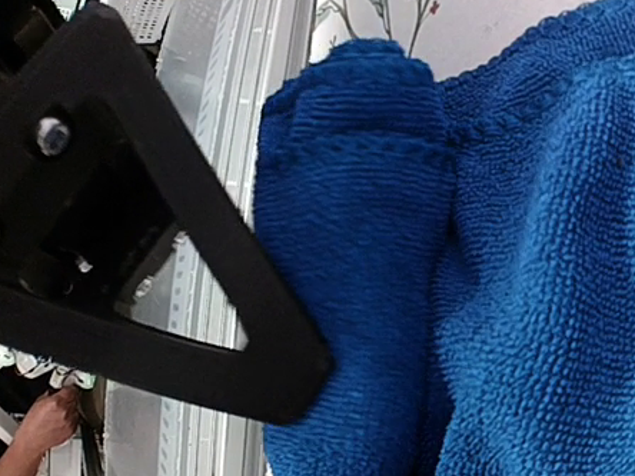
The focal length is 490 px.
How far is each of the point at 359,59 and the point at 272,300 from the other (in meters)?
0.046

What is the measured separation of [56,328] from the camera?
0.071 meters

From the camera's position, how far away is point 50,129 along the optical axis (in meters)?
0.074

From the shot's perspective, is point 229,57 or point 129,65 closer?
point 129,65

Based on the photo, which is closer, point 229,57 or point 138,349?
point 138,349

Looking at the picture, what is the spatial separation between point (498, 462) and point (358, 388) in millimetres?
26

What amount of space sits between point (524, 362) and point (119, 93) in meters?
0.074

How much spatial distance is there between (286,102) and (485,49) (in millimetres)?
52

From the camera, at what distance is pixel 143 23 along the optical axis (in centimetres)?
75.9

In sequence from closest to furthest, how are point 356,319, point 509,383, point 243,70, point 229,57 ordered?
point 509,383
point 356,319
point 243,70
point 229,57

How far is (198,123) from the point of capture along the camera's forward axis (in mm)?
340

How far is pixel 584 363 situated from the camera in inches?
2.18

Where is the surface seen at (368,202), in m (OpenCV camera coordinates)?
(0.008, -0.006, 0.081)

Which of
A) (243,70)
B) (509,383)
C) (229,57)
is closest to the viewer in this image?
(509,383)

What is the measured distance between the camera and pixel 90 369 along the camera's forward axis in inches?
2.84

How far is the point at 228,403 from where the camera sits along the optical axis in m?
0.076

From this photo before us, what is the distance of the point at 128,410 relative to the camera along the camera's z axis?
0.452 metres

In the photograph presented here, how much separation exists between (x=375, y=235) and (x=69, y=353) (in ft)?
0.180

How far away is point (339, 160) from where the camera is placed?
0.082 meters

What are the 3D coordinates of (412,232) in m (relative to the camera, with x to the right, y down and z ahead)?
(0.016, -0.001, 0.083)

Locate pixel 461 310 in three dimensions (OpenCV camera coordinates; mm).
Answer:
(24, 12, 79)

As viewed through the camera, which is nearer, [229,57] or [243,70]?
[243,70]
